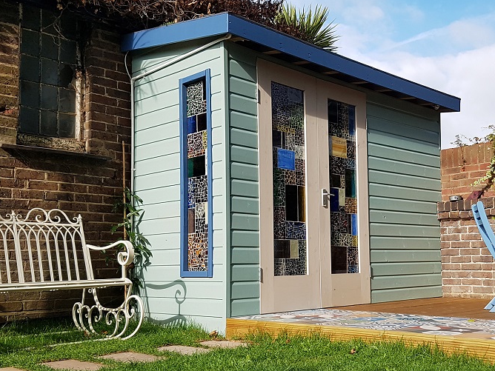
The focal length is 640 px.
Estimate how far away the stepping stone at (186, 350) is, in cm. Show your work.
Edge pixels: (159, 348), (206, 352)
Physical size ≈ 32.9 cm
Size in pixels = √((206 − 159)² + (352 − 348)²) = 47 px
Distance from the camera = focal length × physical size ÷ size in pixels = 640 × 32.9 ÷ 47 = 448.0 cm
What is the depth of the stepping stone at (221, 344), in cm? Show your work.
Edge pixels: (199, 344), (247, 344)
Physical size ≈ 35.1 cm
Size in pixels = 247 − 199 = 48 px
Distance from the camera = focal length × physical size ÷ size in pixels = 640 × 35.1 ÷ 48 = 468.0 cm
